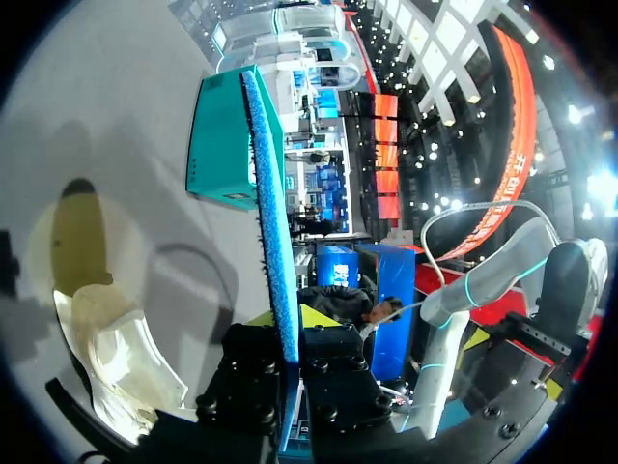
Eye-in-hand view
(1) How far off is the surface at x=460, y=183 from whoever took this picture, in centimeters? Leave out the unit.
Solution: 390.5
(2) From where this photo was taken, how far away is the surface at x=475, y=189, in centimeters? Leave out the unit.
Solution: 341.7
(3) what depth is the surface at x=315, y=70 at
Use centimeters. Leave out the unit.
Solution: 438.3
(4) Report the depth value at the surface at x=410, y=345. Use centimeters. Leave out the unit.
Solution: 506.0
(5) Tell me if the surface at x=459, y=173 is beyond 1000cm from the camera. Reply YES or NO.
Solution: NO.
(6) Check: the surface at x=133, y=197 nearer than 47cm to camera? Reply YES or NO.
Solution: YES.
